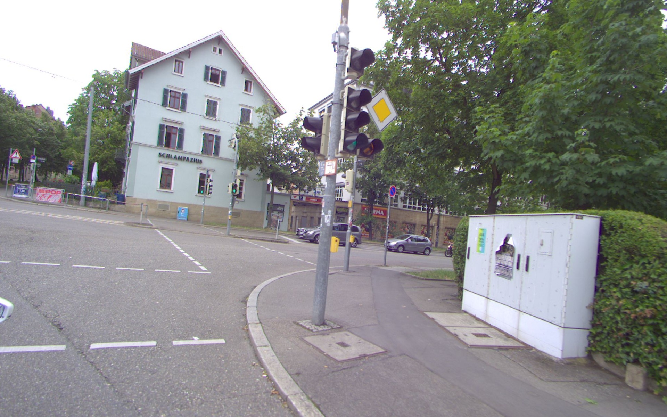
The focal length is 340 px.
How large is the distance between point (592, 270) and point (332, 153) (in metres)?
3.45

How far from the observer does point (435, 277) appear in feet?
34.2

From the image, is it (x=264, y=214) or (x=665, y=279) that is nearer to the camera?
(x=665, y=279)

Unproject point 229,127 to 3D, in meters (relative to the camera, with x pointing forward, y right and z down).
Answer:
(31.98, -9.81, -8.10)

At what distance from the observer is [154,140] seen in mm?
29118

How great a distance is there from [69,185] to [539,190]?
34239 millimetres

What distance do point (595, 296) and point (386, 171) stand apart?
42.8 feet

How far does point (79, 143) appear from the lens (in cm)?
4267

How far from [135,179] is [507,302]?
30562 millimetres

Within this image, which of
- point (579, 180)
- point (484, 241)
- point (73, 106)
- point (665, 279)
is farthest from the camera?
point (73, 106)

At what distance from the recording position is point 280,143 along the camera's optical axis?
95.0 ft

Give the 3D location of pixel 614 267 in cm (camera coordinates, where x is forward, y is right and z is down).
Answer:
(391, 318, 54)

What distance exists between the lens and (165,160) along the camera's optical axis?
29533 millimetres

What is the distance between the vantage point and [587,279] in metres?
4.08

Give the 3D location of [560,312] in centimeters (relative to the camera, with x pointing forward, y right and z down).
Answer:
(411, 270, 109)

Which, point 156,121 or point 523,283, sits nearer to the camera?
point 523,283

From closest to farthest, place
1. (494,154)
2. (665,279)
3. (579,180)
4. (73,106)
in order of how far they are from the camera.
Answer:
1. (665,279)
2. (579,180)
3. (494,154)
4. (73,106)

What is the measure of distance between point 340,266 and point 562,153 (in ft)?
24.7

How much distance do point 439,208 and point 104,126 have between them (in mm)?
42340

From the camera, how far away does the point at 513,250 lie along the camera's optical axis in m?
5.05

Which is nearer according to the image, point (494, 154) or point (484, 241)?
point (484, 241)

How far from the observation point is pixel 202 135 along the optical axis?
3087 cm

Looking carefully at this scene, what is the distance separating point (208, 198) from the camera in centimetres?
3124
